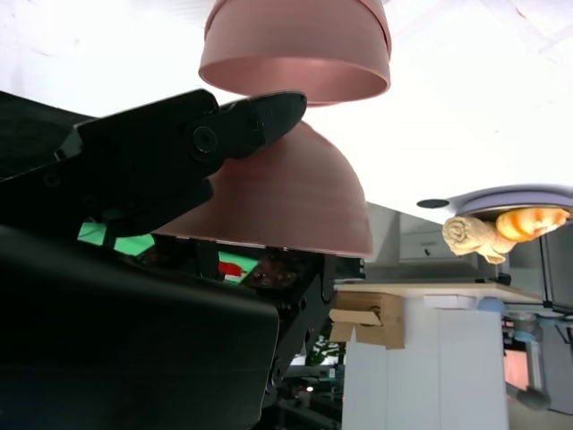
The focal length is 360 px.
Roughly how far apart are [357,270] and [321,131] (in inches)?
28.88

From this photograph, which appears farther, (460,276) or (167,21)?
(460,276)

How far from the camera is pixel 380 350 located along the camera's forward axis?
2.23 m

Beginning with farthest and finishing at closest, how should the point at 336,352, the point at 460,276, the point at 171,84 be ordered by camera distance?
the point at 336,352 → the point at 460,276 → the point at 171,84

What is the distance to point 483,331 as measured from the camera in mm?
1838

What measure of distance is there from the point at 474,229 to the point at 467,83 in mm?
334

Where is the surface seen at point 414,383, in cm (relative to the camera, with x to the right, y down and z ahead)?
(73.2, 96.9, 203.5)

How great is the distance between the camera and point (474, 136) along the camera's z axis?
16.52 inches

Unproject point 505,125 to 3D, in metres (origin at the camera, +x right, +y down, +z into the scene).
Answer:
(0.242, -0.102, 0.390)

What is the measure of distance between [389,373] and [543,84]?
2167mm

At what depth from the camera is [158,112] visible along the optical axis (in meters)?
0.09

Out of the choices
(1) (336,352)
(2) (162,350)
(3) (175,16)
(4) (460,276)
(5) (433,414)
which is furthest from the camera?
(1) (336,352)

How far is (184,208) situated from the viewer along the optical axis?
9.9 centimetres

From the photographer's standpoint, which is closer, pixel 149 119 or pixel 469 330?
pixel 149 119

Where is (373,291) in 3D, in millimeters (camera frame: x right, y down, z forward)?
(489, 429, 2037)

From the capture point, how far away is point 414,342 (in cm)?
208.4

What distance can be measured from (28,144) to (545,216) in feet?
3.15

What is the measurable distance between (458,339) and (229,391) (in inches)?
84.70

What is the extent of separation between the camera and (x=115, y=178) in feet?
0.27

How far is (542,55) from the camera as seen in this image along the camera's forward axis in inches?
11.34

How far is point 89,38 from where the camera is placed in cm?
31.0

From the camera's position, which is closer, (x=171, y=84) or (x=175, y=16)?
(x=175, y=16)

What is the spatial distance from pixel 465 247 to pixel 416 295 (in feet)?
4.75
